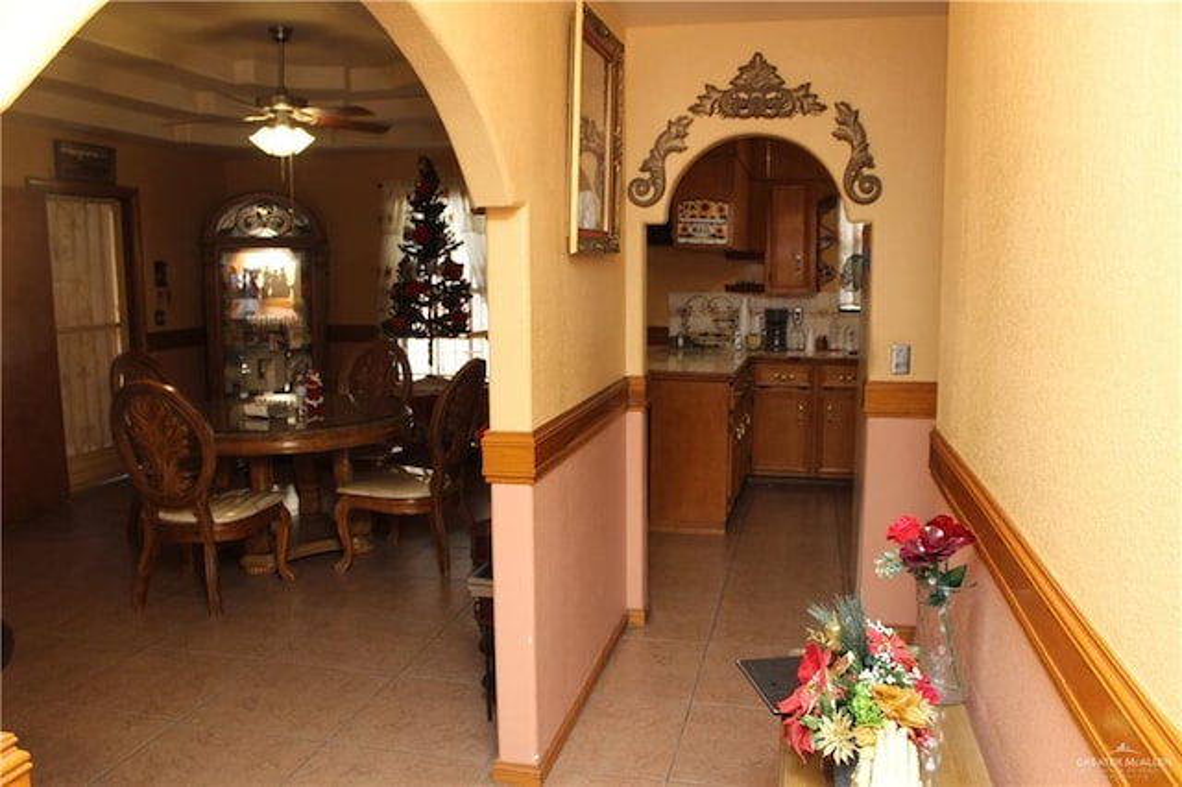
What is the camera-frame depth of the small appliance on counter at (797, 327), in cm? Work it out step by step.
Edge pixels: (799, 306), (797, 352)
Actual size across the line of sight ≈ 31.9 cm
Size in pixels = √((799 − 797)² + (352 − 306)²) = 46 px
Focal length ≈ 1010 px
Distance = focal length × actual size / size in pixels = 1010 × 31.9 / 46 = 700.4 cm
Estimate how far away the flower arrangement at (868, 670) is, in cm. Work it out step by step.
Edge pixels: (847, 595), (847, 765)
Actual size across the line of sight ≈ 29.5 cm
Size in pixels = 765 − 595 = 170 px
Distance = focal length × actual size / size in pixels = 1010 × 29.5 / 170 = 175.3 cm
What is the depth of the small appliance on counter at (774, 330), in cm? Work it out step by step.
Edge pixels: (776, 307), (776, 352)
Actual size across the line of sight ≈ 31.1 cm
Size in pixels = 352 − 307 = 45 px
Distance = focal length × actual size / size in pixels = 1010 × 31.1 / 45 = 698.0 cm
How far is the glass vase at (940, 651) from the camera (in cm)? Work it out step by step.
Edge pixels: (931, 585), (944, 705)
Actual size across the line of sight ≈ 25.4 cm
Size in pixels = √((944 − 931)² + (705 − 585)²) = 121 px
Distance = focal length × actual size / size in pixels = 1010 × 25.4 / 121 = 212.0 cm
